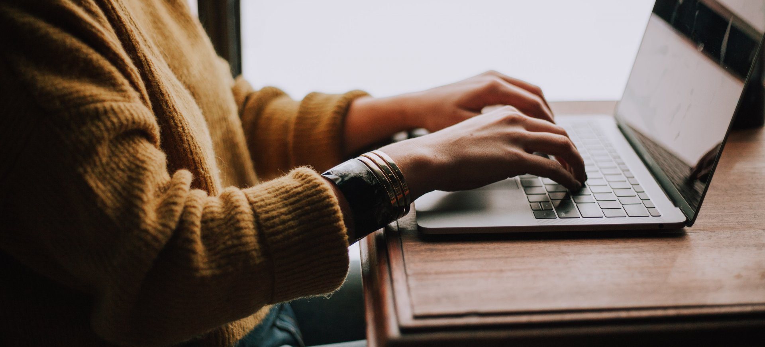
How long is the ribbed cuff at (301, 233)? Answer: Approximately 3.4 inches
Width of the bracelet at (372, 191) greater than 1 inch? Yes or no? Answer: Yes
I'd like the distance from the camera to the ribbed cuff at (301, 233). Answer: Approximately 15.3 inches
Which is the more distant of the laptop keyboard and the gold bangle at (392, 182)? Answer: The laptop keyboard
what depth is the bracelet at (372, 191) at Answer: Approximately 16.5 inches
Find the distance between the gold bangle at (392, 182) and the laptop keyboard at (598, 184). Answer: Approximately 7.8 inches
